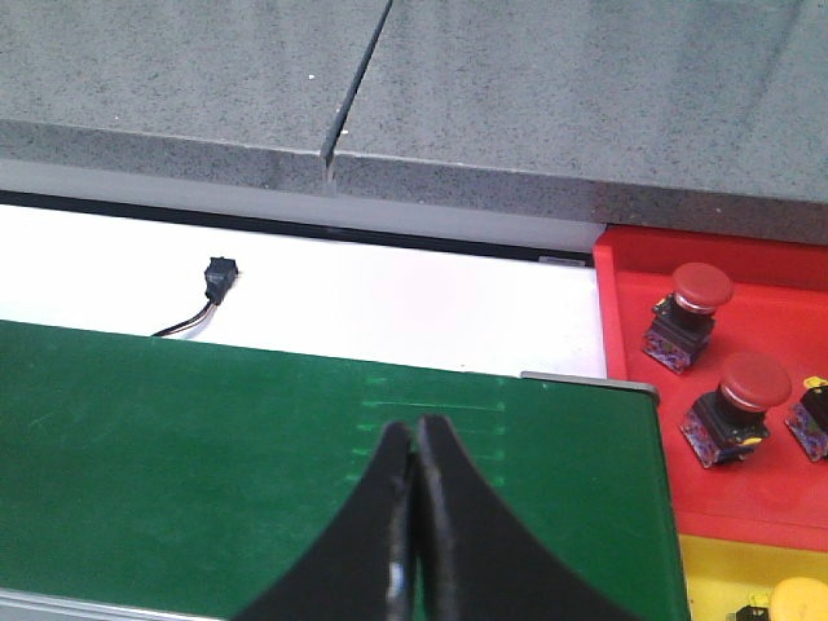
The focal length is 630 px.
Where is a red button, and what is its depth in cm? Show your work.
Location: (754, 381)
Opposite edges: (756, 352), (756, 410)
Apparent span = 410 − 352 = 58 px
True span ≈ 3.4 cm
Distance from the camera = focal length × true span ÷ apparent span = 630 × 3.4 ÷ 58 = 36.9 cm
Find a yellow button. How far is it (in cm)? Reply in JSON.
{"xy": [797, 598], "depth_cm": 27.6}
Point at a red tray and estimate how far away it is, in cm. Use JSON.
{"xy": [763, 498], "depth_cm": 38.4}
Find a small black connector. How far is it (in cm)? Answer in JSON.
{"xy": [220, 274], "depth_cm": 48.9}
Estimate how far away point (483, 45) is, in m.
0.584
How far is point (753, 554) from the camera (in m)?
0.339
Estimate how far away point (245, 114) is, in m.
0.495
